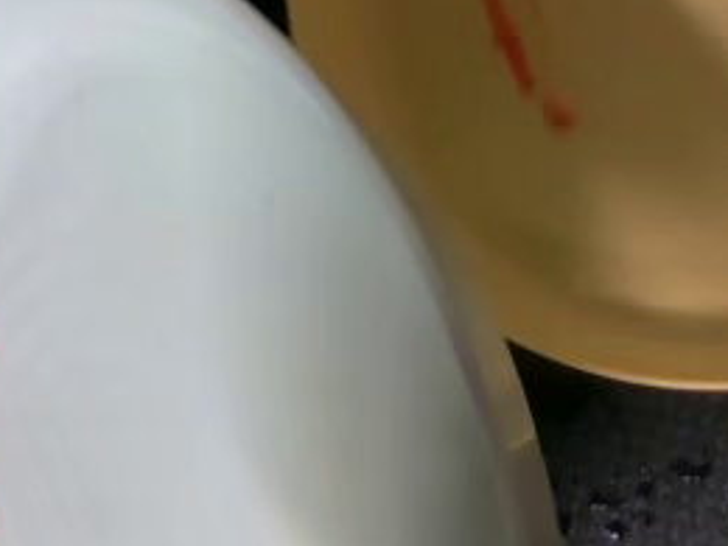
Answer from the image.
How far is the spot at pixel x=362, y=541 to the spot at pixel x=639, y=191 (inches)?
The distance separating the spot at pixel x=362, y=541 and the spot at pixel x=639, y=191 is roughly 4.6 inches.
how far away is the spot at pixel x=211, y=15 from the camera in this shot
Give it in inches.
The spot at pixel x=211, y=15 appears at a camera distance of 4.6 inches.
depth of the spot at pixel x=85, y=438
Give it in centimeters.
In camera coordinates, the spot at pixel x=85, y=438 has a depth of 14.3 centimeters.
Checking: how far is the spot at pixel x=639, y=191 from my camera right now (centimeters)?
The estimated depth of the spot at pixel x=639, y=191 from the camera is 20.1 centimeters.
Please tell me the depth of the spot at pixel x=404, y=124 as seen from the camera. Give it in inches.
The distance between the lens and the spot at pixel x=404, y=124 is 8.3 inches.
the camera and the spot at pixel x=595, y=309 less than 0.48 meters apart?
yes
